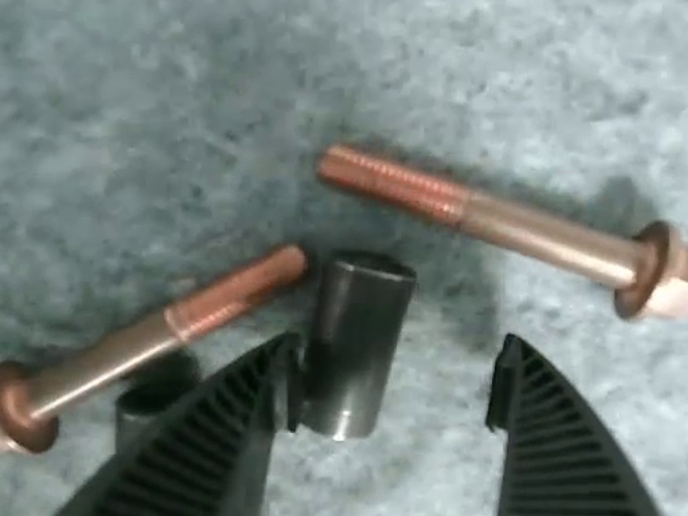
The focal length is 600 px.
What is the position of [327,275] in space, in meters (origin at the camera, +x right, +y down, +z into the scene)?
(-0.003, 0.003, 0.111)

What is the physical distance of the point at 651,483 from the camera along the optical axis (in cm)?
13.1

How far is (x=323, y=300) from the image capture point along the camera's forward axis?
0.11 meters

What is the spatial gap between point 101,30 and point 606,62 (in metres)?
0.10

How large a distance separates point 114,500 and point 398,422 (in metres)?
0.07

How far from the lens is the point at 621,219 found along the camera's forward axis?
12.2 centimetres

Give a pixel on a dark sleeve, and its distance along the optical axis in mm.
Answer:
[358, 345], 110 mm

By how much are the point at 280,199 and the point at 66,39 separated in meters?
0.05

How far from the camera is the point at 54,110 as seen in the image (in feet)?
0.40

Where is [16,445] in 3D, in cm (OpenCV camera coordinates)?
(-6.4, 3.7, 12.0)

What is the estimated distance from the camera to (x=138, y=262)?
0.416 feet

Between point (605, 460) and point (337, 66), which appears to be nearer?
point (605, 460)

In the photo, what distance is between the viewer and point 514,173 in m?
0.12

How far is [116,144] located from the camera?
123mm

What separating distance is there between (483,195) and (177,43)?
6.7 cm

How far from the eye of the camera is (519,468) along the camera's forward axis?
87 millimetres

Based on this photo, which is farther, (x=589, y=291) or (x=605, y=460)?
(x=589, y=291)
